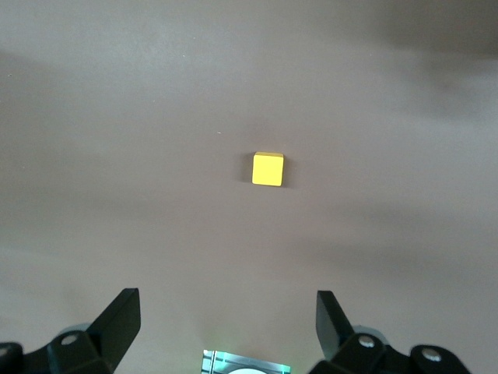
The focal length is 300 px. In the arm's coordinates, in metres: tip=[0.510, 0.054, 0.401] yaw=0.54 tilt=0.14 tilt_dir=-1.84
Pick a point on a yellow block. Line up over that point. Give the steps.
Yellow block: pixel (268, 164)
Spot straight below the gripper: (264, 178)
Error right in the picture ≈ 0.008 m
Error up in the picture ≈ 0.025 m
Picture right, in the arm's axes = (cos(yaw), sin(yaw)) = (cos(0.54), sin(0.54)) = (0.858, 0.514)
Picture up, in the arm's axes = (-sin(yaw), cos(yaw)) = (-0.514, 0.858)
Move = error right · picture right + error up · picture up = 0.008 · (0.858, 0.514) + 0.025 · (-0.514, 0.858) = (-0.006, 0.026) m
Target = tip + move = (0.510, 0.054) + (-0.006, 0.026) = (0.504, 0.080) m
Distance to move = √((-0.006)² + 0.026²) = 0.027 m
Already lined up (within 0.02 m)? 0.027 ≥ 0.02, so no
